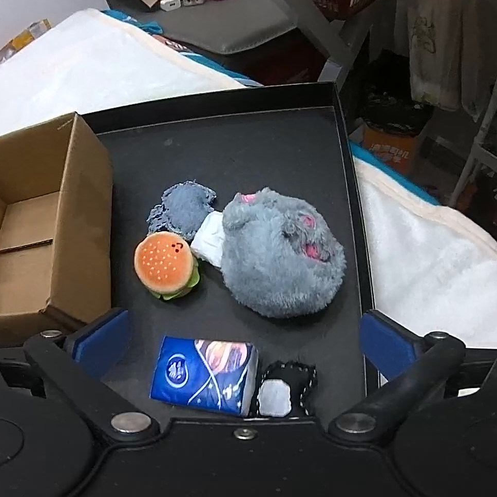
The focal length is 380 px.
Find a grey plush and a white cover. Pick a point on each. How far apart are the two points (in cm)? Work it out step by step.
Grey plush: at (284, 262), depth: about 25.0 cm
White cover: at (438, 271), depth: about 28.4 cm
Difference across the image: about 13.3 cm
Depth difference = 28.4 - 25.0 = 3.4 cm
Straight-line distance = sqrt(difference across the image^2 + depth difference^2) = sqrt(13.3^2 + 3.4^2) = 13.7 cm
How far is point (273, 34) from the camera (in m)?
0.596
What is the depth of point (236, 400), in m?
0.239
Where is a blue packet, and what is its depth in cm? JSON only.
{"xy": [213, 376], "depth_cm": 25.2}
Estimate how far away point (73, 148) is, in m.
0.301
